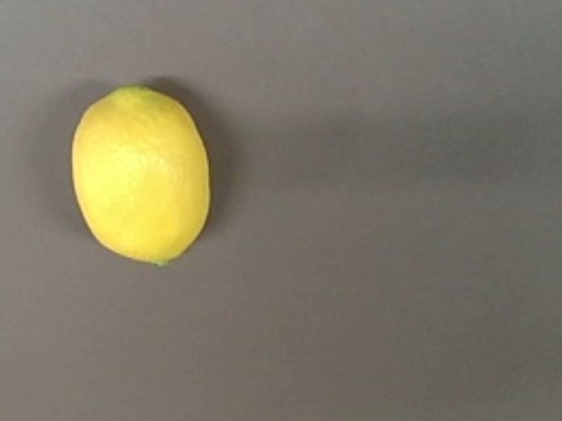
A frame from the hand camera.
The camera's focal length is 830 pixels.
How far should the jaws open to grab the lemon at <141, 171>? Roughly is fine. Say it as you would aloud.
six centimetres
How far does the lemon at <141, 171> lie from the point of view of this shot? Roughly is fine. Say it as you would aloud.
thirty-six centimetres
